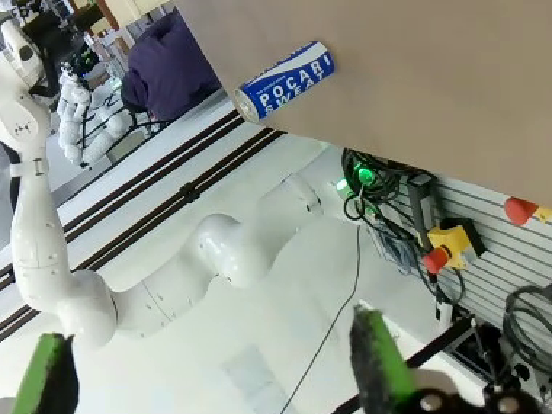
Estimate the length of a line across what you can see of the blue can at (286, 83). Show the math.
Physical span ≈ 5.1 cm
Edge pixels: (274, 65), (296, 98)
Span in pixels = √((296 − 274)² + (98 − 65)²) = 40 px
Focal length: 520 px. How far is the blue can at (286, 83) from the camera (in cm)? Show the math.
Distance = focal length × physical span ÷ span in pixels = 520 × 5.1 ÷ 40 = 66.3 cm
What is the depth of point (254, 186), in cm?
174.3
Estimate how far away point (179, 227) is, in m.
1.746
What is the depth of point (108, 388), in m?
1.431
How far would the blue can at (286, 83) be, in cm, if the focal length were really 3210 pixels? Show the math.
Distance = focal length × physical span ÷ span in pixels = 3210 × 5.1 ÷ 40 = 409.3 cm
